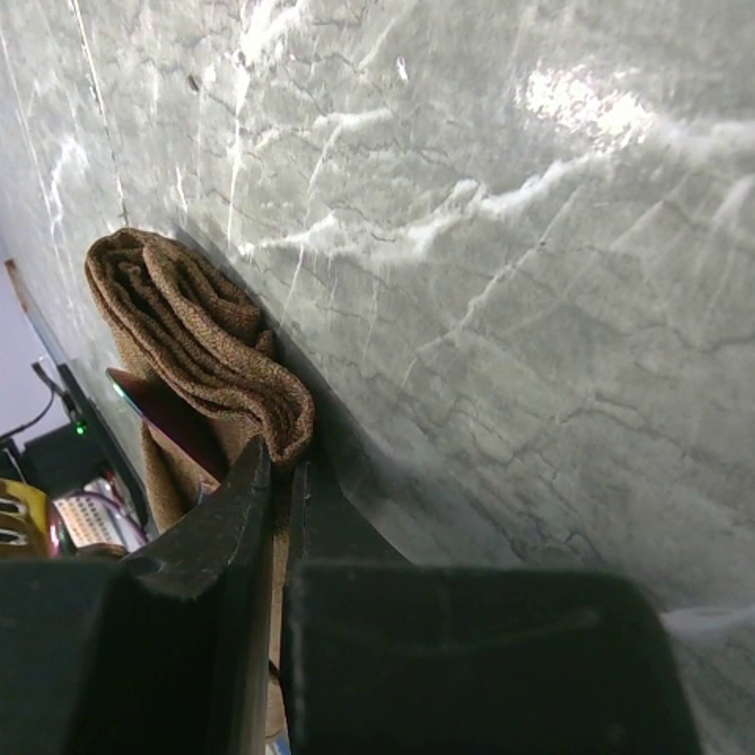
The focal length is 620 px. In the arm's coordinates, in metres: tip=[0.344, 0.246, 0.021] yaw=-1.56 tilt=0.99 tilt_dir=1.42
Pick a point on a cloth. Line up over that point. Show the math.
Cloth: at (191, 334)
Spot straight below the gripper: (311, 439)
Gap right in the picture ≈ -0.029 m
Gap up in the picture ≈ 0.021 m
Picture right, in the arm's axes = (cos(yaw), sin(yaw)) = (cos(-1.56), sin(-1.56)) = (0.011, -1.000)
Picture up, in the arm's axes = (-sin(yaw), cos(yaw)) = (1.000, 0.011)
Move = gap right * picture right + gap up * picture up = -0.029 * (0.011, -1.000) + 0.021 * (1.000, 0.011) = (0.021, 0.029) m
Target = tip + move = (0.344, 0.246) + (0.021, 0.029) = (0.365, 0.275) m
Length of the move = sqrt(0.021^2 + 0.029^2) = 0.036 m
Lined up already (within 0.02 m)? 0.036 >= 0.02, so no
